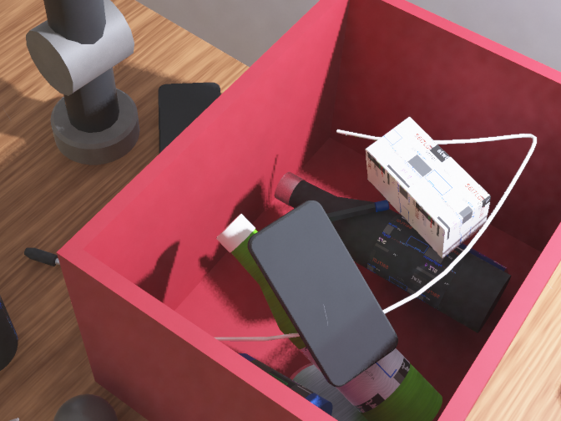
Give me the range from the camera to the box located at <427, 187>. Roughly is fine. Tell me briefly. It's about 71 centimeters away.
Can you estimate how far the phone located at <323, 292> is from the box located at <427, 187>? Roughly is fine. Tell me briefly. Looks like 13 centimeters.
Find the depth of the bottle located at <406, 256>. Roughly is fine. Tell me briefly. Roughly 76 centimeters.
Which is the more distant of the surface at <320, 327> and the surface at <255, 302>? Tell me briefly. That would be the surface at <255, 302>.
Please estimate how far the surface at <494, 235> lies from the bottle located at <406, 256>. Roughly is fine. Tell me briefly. 18 centimeters or so.
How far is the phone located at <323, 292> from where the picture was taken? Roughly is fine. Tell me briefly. Close to 66 centimeters.
